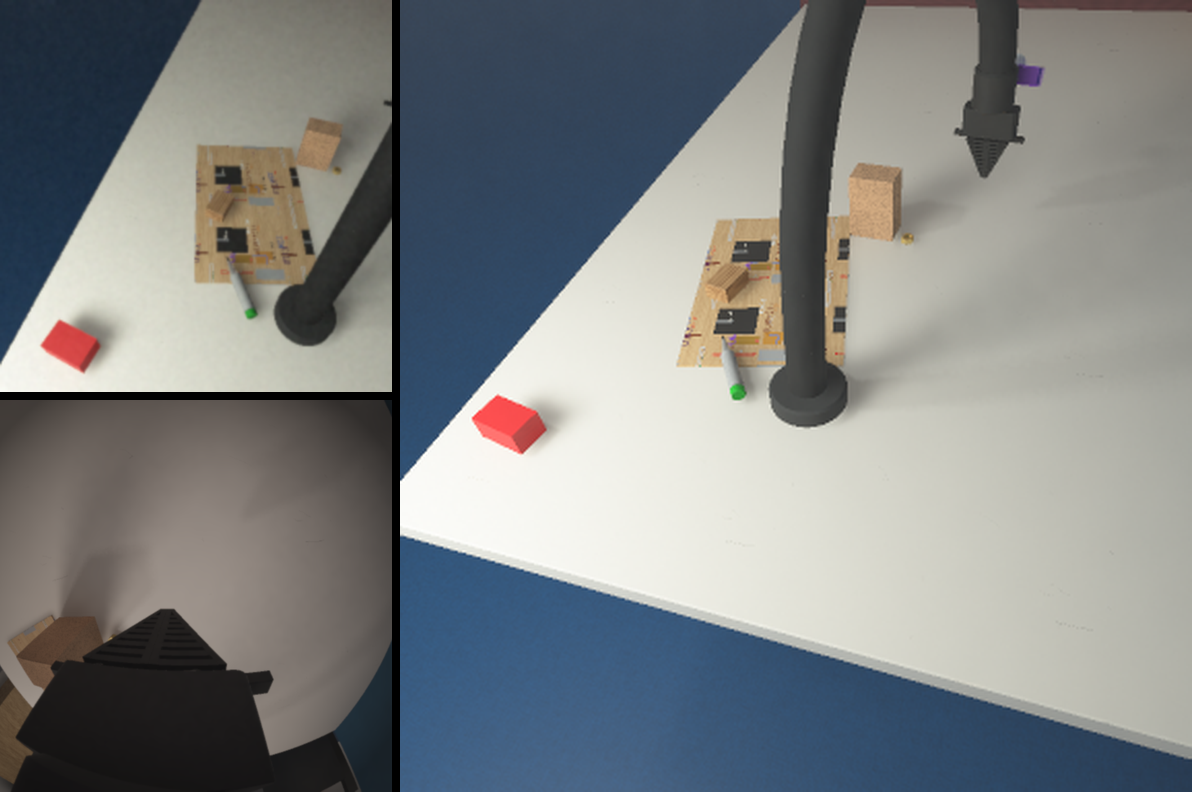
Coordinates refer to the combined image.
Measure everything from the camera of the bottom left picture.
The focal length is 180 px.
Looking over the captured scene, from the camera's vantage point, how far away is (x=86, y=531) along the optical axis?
0.160 meters

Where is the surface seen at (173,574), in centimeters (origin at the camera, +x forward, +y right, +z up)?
(18.2, -2.3, 2.2)

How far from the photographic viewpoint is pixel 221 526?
165 millimetres

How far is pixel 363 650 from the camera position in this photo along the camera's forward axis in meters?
0.246

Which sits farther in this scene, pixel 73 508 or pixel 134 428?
pixel 73 508

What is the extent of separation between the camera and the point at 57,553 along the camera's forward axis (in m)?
0.166

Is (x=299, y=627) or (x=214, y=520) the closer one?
(x=214, y=520)

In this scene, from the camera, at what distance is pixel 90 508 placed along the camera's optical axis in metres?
0.151

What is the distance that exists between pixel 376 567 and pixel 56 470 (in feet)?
1.537

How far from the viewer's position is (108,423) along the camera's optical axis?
4.46 inches

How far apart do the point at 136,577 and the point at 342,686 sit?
48.2 cm

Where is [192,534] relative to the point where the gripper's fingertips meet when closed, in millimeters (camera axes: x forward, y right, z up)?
(52, 15, 71)

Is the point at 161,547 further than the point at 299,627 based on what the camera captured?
No

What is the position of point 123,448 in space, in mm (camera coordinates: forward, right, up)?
(129, -73, 152)

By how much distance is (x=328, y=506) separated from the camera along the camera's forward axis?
0.154 m

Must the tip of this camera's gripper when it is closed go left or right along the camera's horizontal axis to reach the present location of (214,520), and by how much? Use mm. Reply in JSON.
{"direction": "right", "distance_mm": 37}

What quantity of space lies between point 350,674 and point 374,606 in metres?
0.172

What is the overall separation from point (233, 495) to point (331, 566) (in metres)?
0.152

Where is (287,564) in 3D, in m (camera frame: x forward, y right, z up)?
(0.180, 0.103, 0.035)

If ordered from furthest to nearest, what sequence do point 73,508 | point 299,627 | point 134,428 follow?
1. point 299,627
2. point 73,508
3. point 134,428

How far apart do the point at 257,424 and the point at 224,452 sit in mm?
59

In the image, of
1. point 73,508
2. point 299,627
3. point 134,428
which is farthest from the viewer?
point 299,627

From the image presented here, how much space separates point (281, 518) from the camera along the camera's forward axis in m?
0.162

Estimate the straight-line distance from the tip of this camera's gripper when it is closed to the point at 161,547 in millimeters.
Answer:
83

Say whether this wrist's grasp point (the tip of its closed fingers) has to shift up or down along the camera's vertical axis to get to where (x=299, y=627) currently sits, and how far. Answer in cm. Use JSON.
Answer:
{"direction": "down", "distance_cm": 3.1}

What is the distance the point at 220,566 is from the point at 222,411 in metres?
0.177

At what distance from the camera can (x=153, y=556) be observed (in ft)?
0.571
